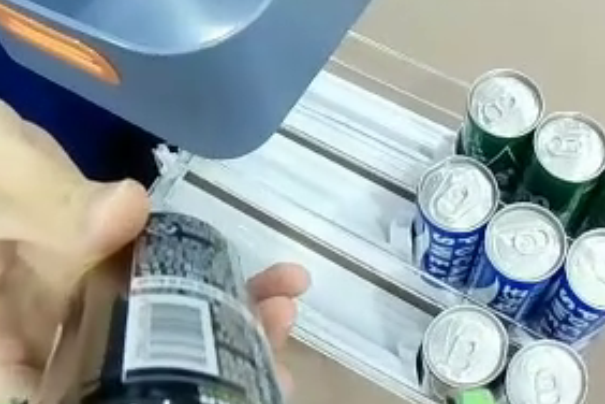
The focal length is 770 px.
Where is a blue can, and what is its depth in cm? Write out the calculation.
Location: (455, 196)
Edge pixels: (419, 207), (484, 231)
Size in pixels = sqrt((484 - 419)^2 + (231 - 207)^2) = 69 px
Actual size ≈ 4.4 cm
Depth = focal length * actual size / size in pixels = 770 * 4.4 / 69 = 49.1 cm
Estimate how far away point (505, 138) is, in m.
0.487
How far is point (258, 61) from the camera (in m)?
0.309
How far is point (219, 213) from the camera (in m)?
0.645
